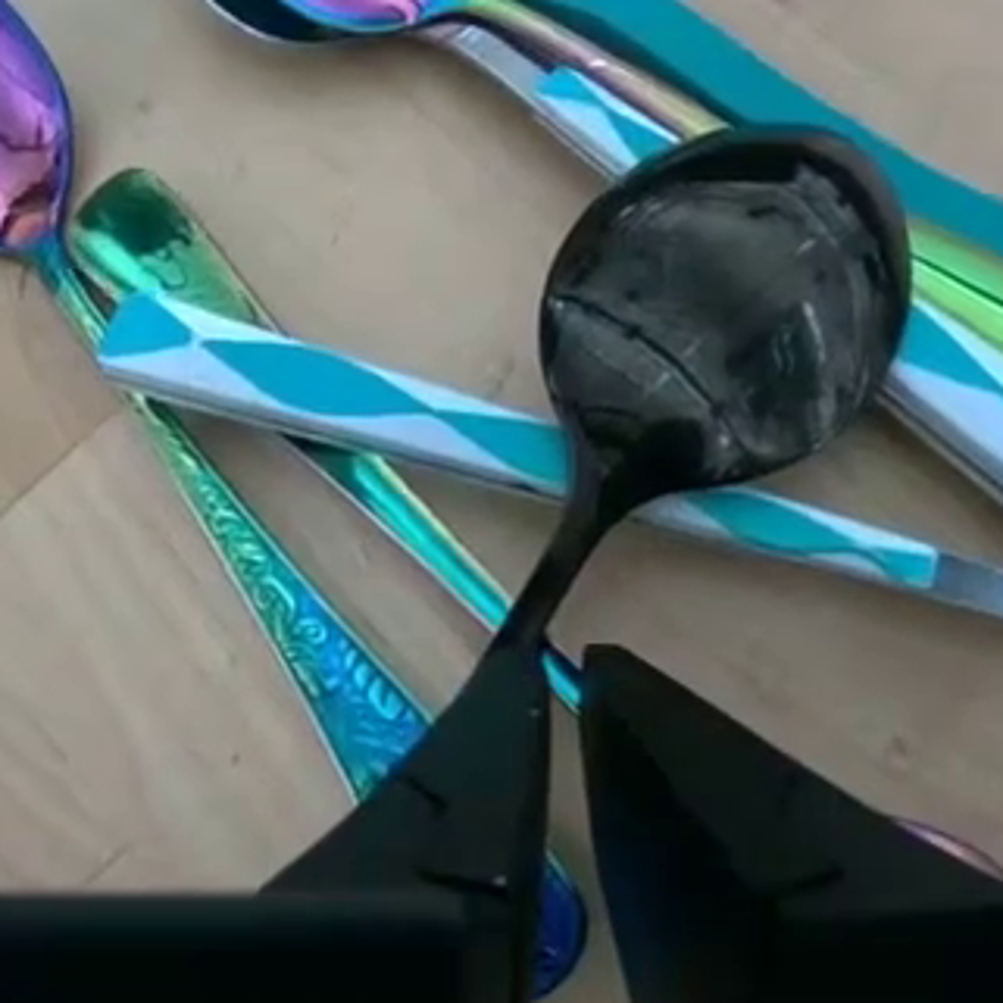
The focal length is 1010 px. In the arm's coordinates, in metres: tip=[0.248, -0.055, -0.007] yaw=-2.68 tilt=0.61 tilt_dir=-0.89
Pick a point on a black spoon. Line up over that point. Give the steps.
Black spoon: at (723, 270)
Where the gripper would land: (560, 683)
Gap right in the picture: about 0.018 m
Gap up in the picture: about 0.039 m
Picture right, in the arm's axes = (cos(yaw), sin(yaw)) = (cos(-2.68), sin(-2.68)) = (-0.895, -0.445)
Picture up, in the arm's axes = (-sin(yaw), cos(yaw)) = (0.445, -0.895)
Move = gap right * picture right + gap up * picture up = 0.018 * (-0.895, -0.445) + 0.039 * (0.445, -0.895) = (0.001, -0.043) m
Goal = tip + move = (0.248, -0.055) + (0.001, -0.043) = (0.249, -0.098) m
Distance to move = sqrt(0.001^2 + (-0.043)^2) = 0.043 m
Lined up before moving (within 0.02 m)? 0.043 >= 0.02, so no
